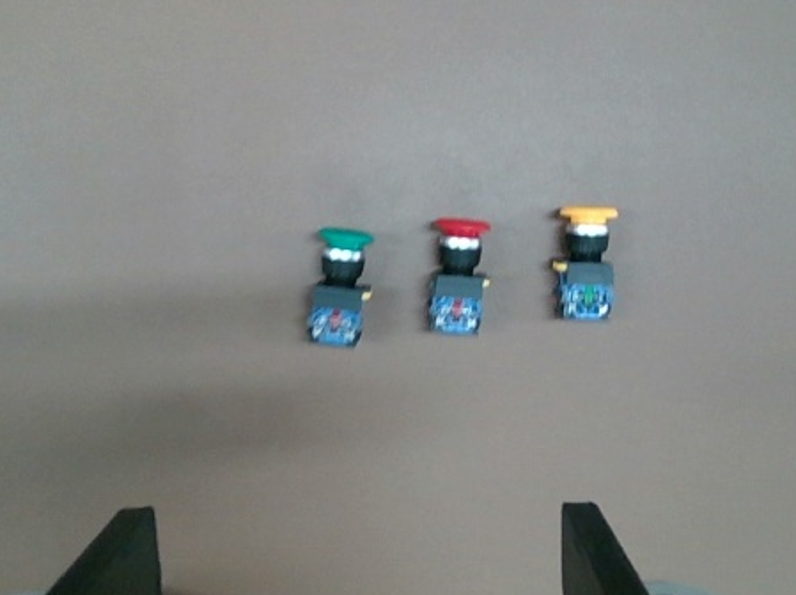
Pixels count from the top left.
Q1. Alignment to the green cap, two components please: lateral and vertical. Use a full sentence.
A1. Relative to where the gripper currently aims, the green cap lies 29 mm to the left and 45 mm up.

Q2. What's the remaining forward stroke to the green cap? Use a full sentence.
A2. For the fingertips to be even with the green cap, the arm must advance 296 mm.

